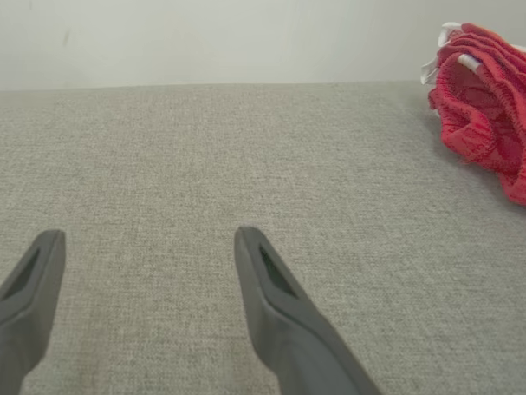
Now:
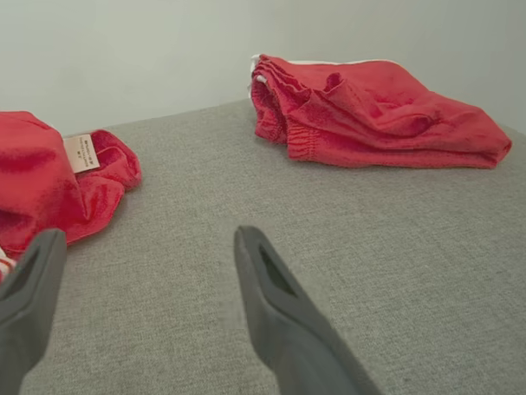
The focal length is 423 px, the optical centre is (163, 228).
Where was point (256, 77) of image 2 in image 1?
[454, 56]
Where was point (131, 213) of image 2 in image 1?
hidden
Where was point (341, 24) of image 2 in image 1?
[524, 6]
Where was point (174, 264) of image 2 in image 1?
hidden
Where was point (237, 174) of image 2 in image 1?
[419, 204]
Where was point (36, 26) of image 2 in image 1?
out of view
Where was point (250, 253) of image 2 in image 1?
on the gripper
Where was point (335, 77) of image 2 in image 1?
out of view
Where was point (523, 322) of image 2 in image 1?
out of view
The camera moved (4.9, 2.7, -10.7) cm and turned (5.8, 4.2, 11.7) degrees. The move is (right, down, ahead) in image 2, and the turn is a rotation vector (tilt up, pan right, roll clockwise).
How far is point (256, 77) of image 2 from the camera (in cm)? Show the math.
Match in image 1: (454, 56)
Lens distortion: too large to triangulate
Estimated depth ≈ 37.1 cm
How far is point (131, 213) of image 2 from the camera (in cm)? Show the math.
Match in image 1: hidden, so can't triangulate
Estimated depth ≈ 29.1 cm
